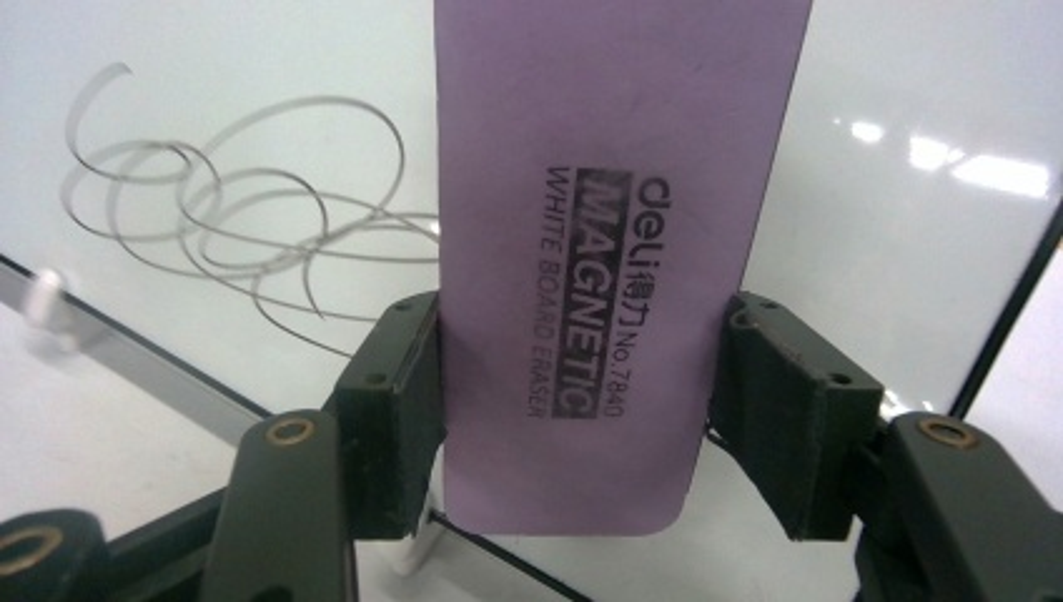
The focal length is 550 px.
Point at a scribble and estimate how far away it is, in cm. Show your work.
Pixel: (209, 206)
Edge pixels: (207, 280), (295, 99)
Size in pixels = √((295 - 207)² + (280 - 99)²) = 201 px
True size ≈ 6.9 cm
Distance = focal length · true size / size in pixels = 550 · 6.9 / 201 = 18.9 cm
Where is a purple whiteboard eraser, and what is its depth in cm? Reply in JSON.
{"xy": [615, 99], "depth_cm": 7.8}
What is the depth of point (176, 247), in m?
0.190
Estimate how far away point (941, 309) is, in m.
0.125
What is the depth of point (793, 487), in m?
0.072
